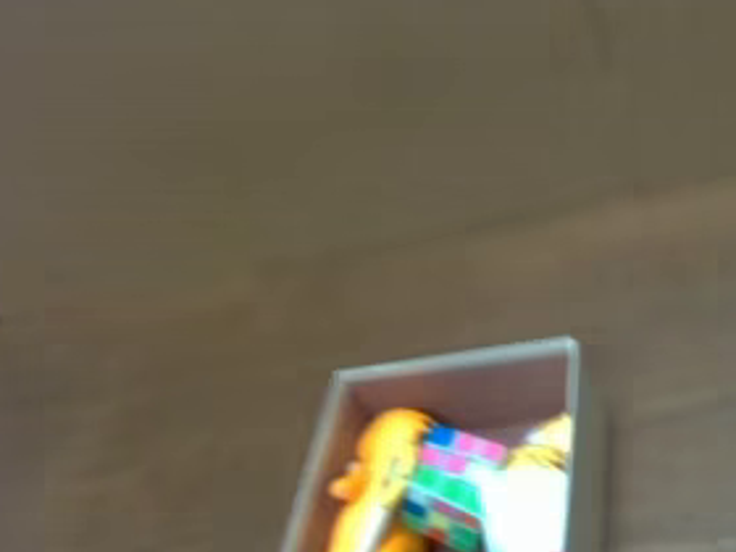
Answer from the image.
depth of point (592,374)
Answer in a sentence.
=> The camera depth at point (592,374) is 66.7 cm.
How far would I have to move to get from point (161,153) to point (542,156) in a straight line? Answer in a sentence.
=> The real-world distance between point (161,153) and point (542,156) is approximately 37.5 cm.
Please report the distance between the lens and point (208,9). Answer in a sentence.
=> In camera coordinates, point (208,9) has a depth of 76.7 cm.
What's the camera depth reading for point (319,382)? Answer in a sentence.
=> Looking through the camera, point (319,382) is about 81.4 cm away.
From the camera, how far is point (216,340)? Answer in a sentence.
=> The z-distance from the camera to point (216,340) is 93.1 cm.
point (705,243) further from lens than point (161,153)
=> No
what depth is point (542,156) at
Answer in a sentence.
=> Point (542,156) has a depth from the camera of 78.9 cm.
